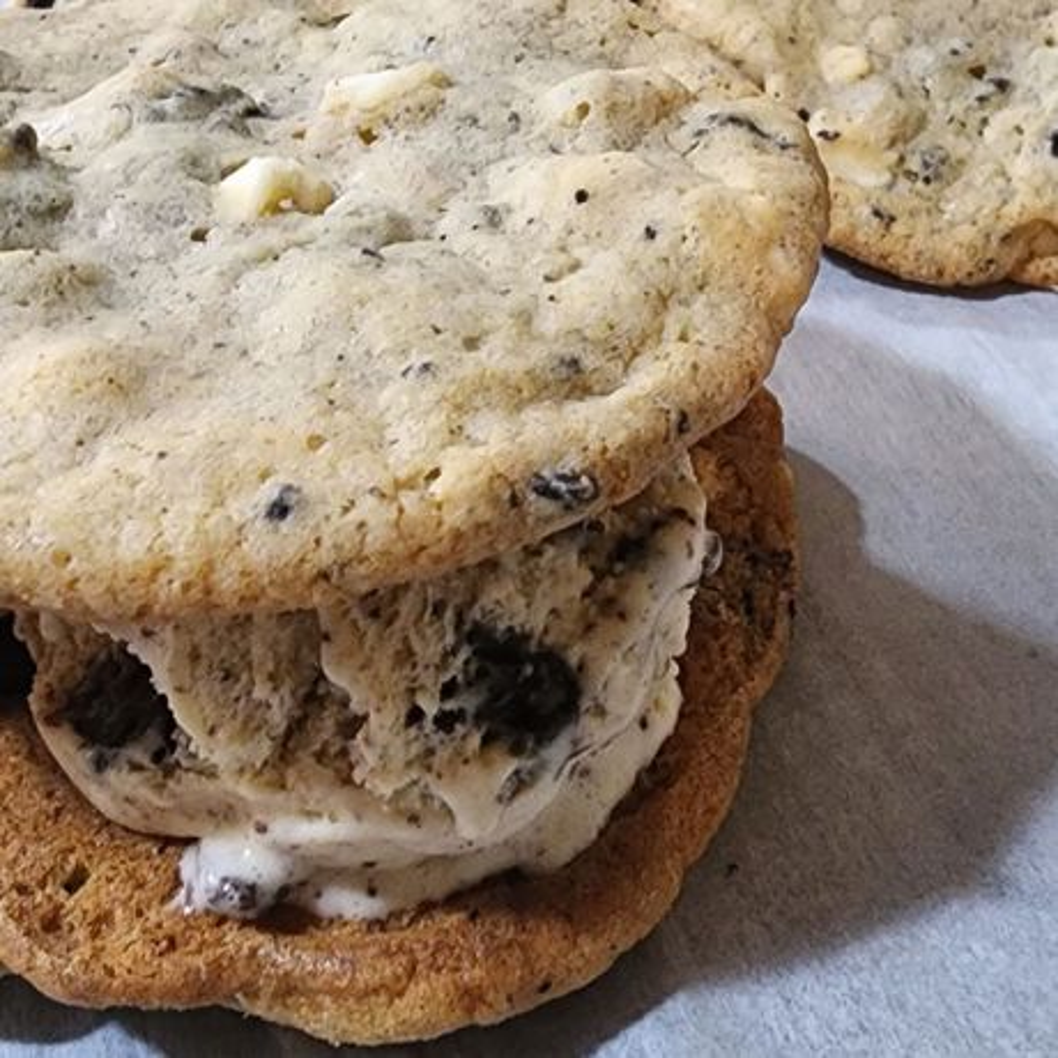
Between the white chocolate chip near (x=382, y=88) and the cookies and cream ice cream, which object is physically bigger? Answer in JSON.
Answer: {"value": "cookies and cream ice cream"}
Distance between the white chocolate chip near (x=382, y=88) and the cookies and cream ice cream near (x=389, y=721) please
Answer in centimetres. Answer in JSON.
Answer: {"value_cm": 6.0}
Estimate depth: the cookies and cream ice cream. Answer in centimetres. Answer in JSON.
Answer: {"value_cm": 20.7}
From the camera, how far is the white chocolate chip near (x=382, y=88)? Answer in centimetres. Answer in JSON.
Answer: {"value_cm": 23.3}
